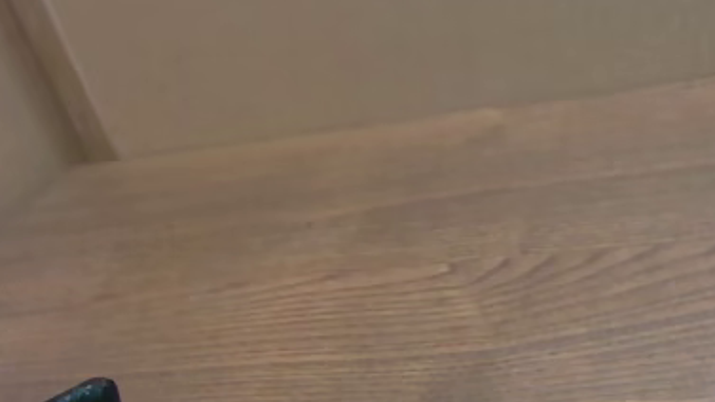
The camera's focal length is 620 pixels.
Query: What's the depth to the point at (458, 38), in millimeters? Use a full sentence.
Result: Relative to the camera, the point at (458, 38) sits at a depth of 590 millimeters.
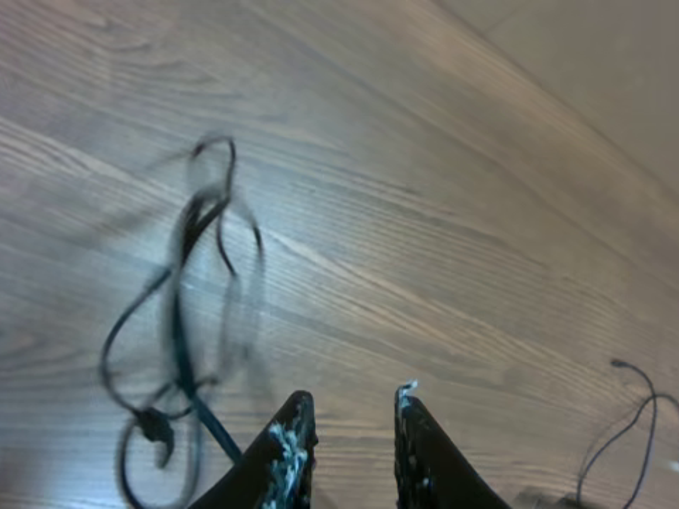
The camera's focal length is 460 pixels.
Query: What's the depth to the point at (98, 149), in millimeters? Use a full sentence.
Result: Relative to the camera, the point at (98, 149) sits at a depth of 424 millimeters.
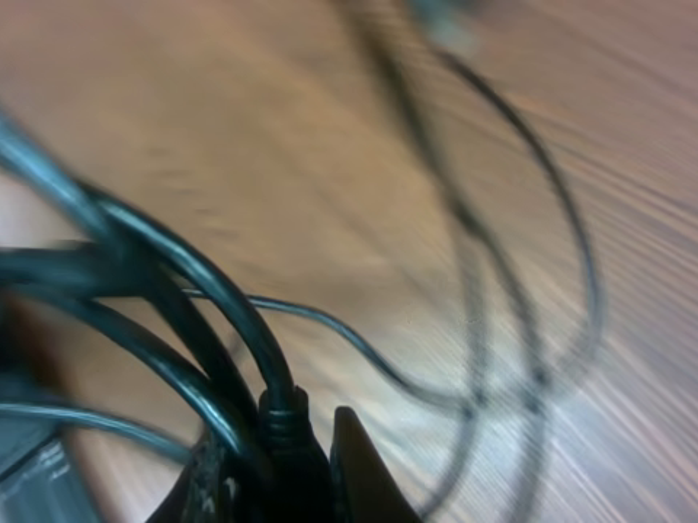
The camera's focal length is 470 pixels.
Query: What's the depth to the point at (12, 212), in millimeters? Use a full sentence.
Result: Relative to the camera, the point at (12, 212) sits at a depth of 453 millimeters.
